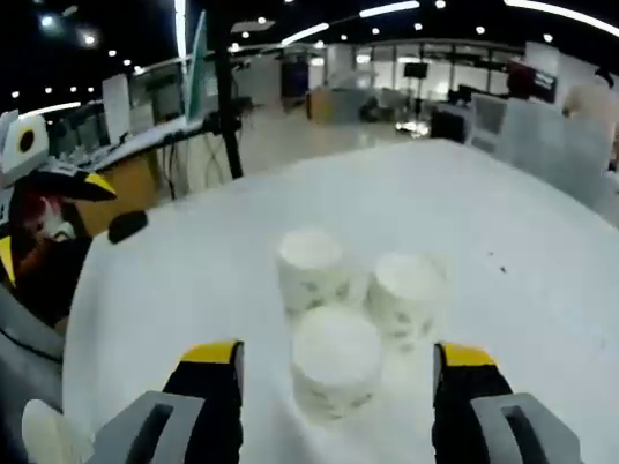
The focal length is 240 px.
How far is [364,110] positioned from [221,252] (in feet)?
17.73

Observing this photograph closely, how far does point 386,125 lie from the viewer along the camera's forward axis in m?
4.96

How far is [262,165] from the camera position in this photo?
10.152ft

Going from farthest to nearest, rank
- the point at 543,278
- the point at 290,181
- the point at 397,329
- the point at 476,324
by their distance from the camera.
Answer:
the point at 290,181 → the point at 543,278 → the point at 476,324 → the point at 397,329

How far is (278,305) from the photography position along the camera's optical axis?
24.4 centimetres

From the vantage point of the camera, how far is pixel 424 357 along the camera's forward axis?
0.18 meters

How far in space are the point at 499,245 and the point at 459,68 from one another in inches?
229.28

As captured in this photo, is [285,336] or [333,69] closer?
[285,336]

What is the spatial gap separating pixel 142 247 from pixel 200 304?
200mm

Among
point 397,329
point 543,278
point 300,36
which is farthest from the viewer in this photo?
point 300,36

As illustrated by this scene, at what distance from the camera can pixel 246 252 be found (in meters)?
0.32

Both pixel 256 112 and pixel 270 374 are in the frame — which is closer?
pixel 270 374

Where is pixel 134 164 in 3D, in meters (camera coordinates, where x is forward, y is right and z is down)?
(1.362, -1.251, -0.475)

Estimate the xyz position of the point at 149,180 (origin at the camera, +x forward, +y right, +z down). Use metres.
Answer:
(1.483, -1.174, -0.373)

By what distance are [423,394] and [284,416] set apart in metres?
0.11

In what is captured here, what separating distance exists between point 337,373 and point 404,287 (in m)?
0.07

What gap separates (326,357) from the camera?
114mm

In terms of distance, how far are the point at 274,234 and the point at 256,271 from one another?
0.08 metres

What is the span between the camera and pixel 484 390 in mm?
57

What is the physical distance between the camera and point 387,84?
479.1 cm

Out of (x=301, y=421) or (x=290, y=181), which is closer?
(x=301, y=421)

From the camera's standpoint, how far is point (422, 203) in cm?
39.9

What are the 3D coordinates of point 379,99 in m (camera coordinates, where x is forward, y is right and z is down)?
(4.731, 1.480, -2.964)
